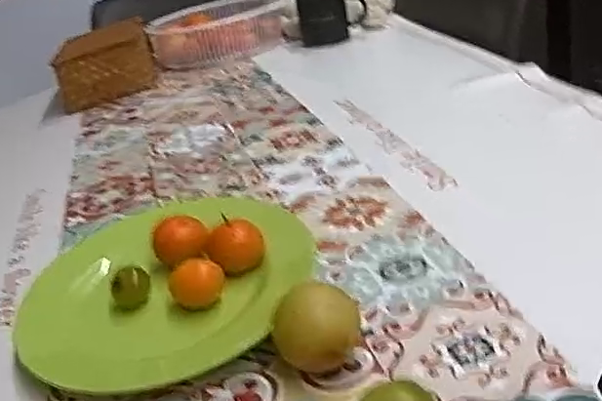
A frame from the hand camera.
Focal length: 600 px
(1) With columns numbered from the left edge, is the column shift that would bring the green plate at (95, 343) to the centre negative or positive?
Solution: positive
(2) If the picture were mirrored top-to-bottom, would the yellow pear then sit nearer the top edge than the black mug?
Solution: yes
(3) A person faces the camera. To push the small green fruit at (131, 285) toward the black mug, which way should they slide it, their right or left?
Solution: left
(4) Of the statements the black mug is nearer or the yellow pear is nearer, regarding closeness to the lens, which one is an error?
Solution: the black mug is nearer
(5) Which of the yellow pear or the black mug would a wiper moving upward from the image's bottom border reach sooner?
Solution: the yellow pear
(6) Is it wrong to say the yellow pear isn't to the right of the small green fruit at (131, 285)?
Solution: yes
